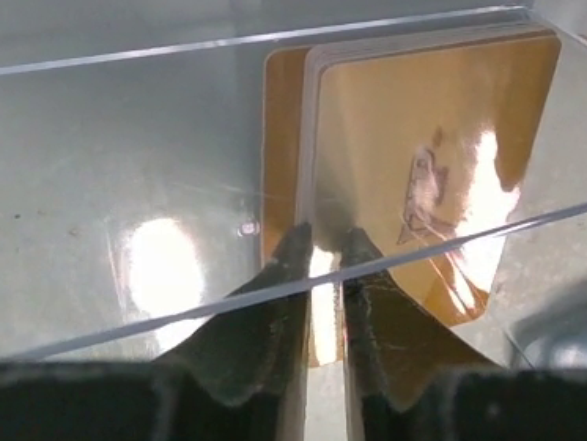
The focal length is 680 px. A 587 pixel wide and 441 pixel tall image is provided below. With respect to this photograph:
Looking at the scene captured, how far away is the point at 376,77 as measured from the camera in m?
0.130

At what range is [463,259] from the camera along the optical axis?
18.0 cm

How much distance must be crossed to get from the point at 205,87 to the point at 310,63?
0.021 m

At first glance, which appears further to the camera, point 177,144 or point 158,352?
point 158,352

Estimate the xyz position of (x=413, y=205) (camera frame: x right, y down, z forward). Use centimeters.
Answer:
(2.7, -0.3, 15.0)

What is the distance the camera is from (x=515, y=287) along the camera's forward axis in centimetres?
21.1

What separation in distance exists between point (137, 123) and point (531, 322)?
0.515 feet

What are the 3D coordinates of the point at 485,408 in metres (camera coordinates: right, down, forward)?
(0.009, 0.009, 0.033)

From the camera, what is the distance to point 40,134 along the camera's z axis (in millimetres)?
124

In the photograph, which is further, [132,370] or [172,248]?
[172,248]

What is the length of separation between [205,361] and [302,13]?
0.235ft

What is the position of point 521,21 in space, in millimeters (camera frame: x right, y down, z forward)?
(51, -44, 144)

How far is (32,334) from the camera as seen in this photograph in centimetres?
15.4

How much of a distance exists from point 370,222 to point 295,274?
0.124 feet

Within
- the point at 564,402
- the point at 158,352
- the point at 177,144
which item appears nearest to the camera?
the point at 564,402

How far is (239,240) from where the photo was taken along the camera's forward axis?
157mm

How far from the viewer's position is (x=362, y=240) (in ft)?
0.445

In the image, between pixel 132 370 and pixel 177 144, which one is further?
pixel 177 144

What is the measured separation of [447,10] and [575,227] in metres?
0.097

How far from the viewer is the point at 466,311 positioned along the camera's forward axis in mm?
195

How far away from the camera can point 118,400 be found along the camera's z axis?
0.035m

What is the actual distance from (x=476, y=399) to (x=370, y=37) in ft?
0.361

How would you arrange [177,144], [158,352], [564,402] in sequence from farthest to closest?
[158,352] → [177,144] → [564,402]
